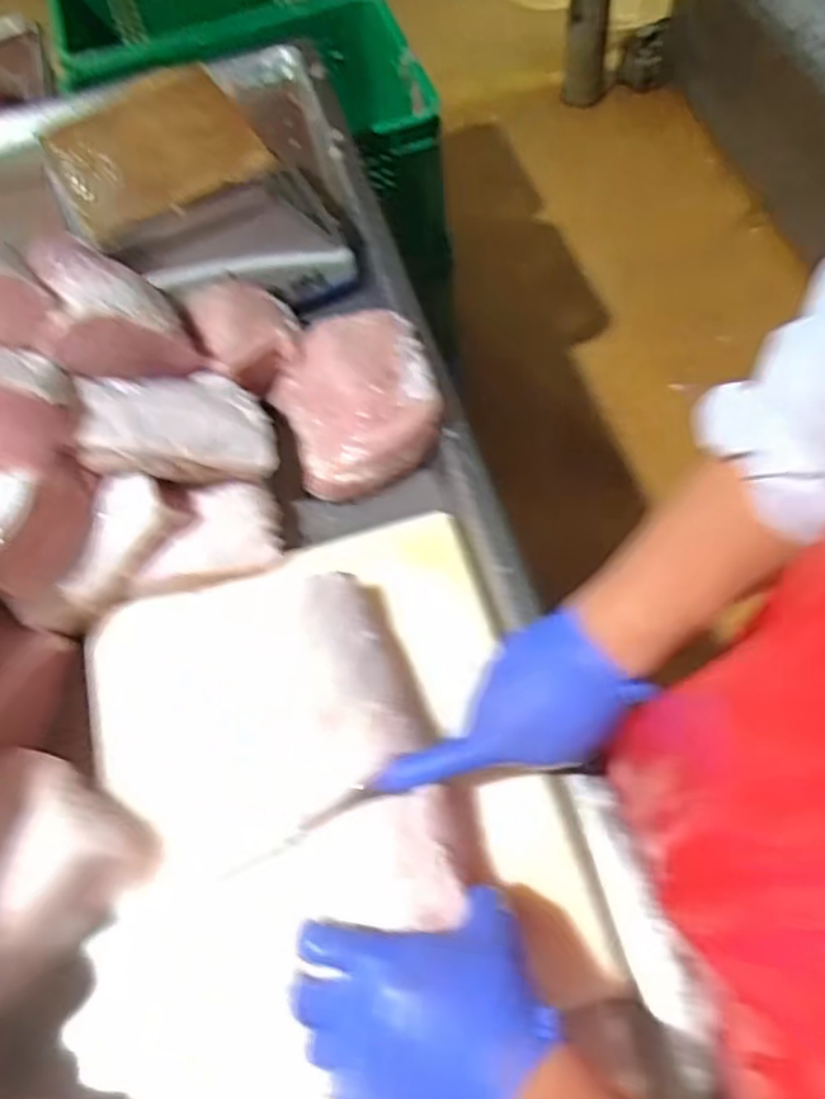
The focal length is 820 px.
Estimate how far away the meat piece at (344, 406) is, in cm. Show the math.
Opposite edges: (323, 320), (391, 483)
Real span ≈ 15.7 cm
Span in the image = sqrt((391 - 323)^2 + (483 - 320)^2) = 177 px
Distance = focal length * real span / span in the image = 820 * 15.7 / 177 = 72.7 cm
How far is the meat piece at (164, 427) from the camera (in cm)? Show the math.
Opposite edges: (74, 439), (272, 426)
Real span ≈ 15.8 cm
Span in the image = sqrt((272 - 74)^2 + (439 - 426)^2) = 198 px
Distance = focal length * real span / span in the image = 820 * 15.8 / 198 = 65.4 cm
